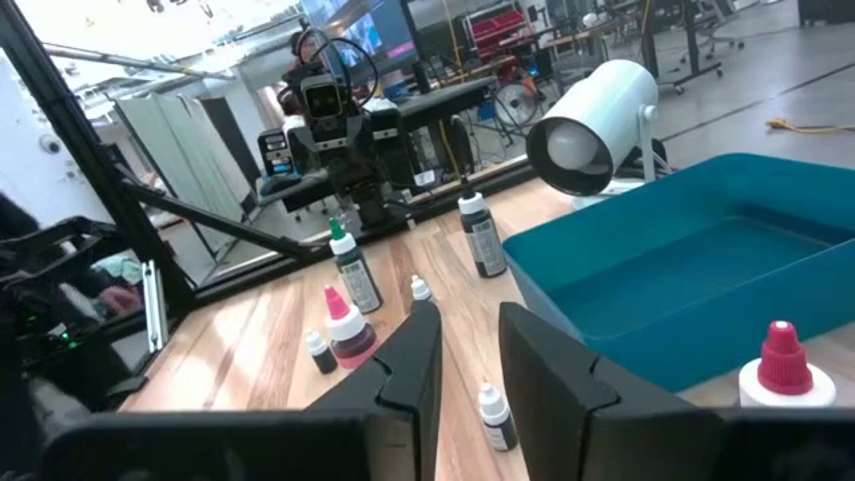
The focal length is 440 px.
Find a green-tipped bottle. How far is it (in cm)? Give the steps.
Location: (354, 271)
Endpoints: (330, 218), (372, 311)
Apparent size = √((372 - 330)² + (311 - 218)²) = 102 px
Real size ≈ 12.0 cm
Depth = focal length × real size / apparent size = 440 × 12.0 / 102 = 51.8 cm
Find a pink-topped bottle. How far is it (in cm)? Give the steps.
Location: (354, 345)
Endpoints: (329, 332), (363, 315)
Apparent size = √((363 - 329)² + (332 - 315)²) = 38 px
Real size ≈ 2.7 cm
Depth = focal length × real size / apparent size = 440 × 2.7 / 38 = 31.3 cm
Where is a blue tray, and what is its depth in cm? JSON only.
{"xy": [663, 273], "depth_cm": 39.7}
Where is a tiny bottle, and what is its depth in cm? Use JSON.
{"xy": [497, 418], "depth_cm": 27.3}
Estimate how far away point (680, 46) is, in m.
4.209
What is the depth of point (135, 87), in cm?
429.1
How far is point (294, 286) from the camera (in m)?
0.686
